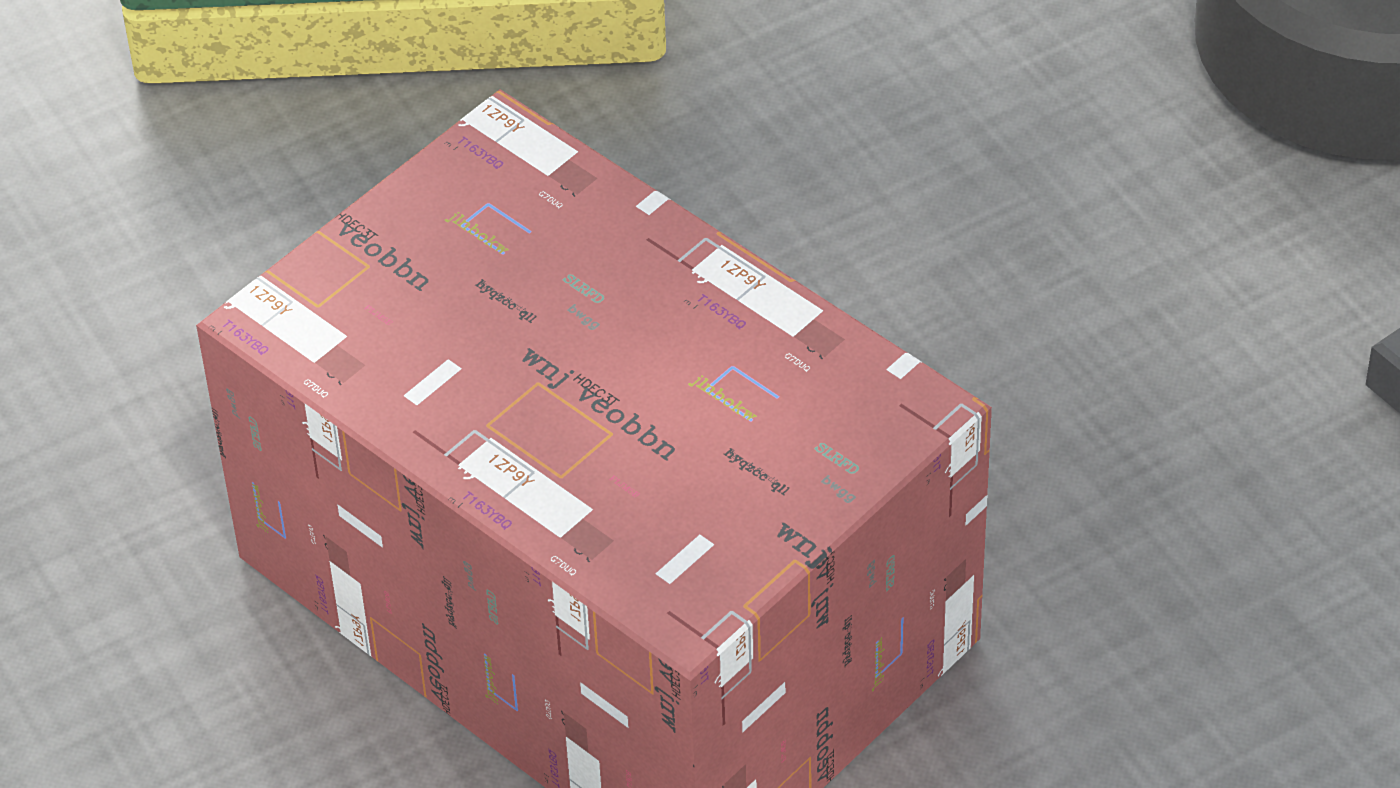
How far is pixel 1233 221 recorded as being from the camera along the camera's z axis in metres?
0.775

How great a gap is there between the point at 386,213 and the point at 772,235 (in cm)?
11.0

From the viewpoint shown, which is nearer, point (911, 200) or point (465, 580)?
point (465, 580)

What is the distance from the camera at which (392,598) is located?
687 mm

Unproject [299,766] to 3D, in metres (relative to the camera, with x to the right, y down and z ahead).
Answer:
(-0.071, 0.066, 0.695)

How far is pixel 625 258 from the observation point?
682 millimetres

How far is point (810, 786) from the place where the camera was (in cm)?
68.3

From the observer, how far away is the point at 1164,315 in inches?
29.88

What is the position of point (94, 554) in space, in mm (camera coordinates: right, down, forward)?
(-113, 30, 727)

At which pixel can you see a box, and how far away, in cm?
(598, 471), 65.1 cm

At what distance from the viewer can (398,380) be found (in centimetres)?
66.5

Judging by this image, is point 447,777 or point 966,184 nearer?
point 447,777

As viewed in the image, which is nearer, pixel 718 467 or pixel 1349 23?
pixel 718 467

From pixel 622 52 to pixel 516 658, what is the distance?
180 millimetres

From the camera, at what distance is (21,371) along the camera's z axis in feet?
2.483

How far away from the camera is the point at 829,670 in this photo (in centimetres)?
66.4

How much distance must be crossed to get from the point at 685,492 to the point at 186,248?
17.0cm

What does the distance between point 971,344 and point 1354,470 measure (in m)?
0.078
